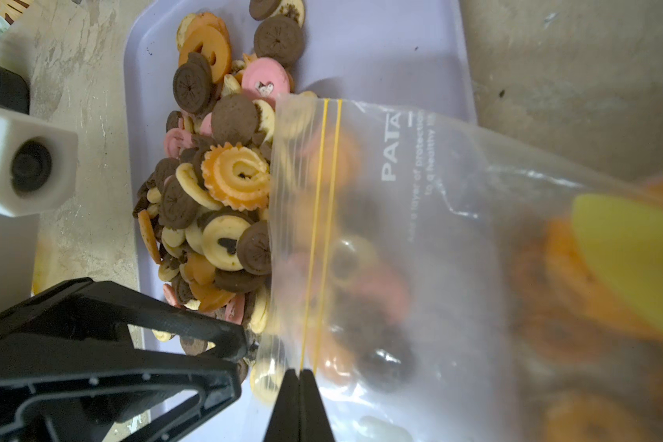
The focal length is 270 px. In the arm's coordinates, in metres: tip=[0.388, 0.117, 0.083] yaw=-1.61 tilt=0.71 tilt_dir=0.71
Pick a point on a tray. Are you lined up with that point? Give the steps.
Tray: at (385, 53)
Spot straight below the gripper: (351, 336)
Gap right in the picture ≈ 0.018 m
Gap up in the picture ≈ 0.145 m
Picture right, in the arm's axes = (cos(yaw), sin(yaw)) = (cos(-1.61), sin(-1.61)) = (-0.039, -0.999)
Picture up, in the arm's axes = (-sin(yaw), cos(yaw)) = (0.999, -0.039)
Move = gap right × picture right + gap up × picture up = 0.018 × (-0.039, -0.999) + 0.145 × (0.999, -0.039) = (0.144, -0.024) m
Target = tip + move = (0.388, 0.117) + (0.144, -0.024) = (0.532, 0.093) m
Distance to move = √(0.144² + (-0.024)²) = 0.146 m
Lined up (within 0.02 m)? 0.146 ≥ 0.02, so no
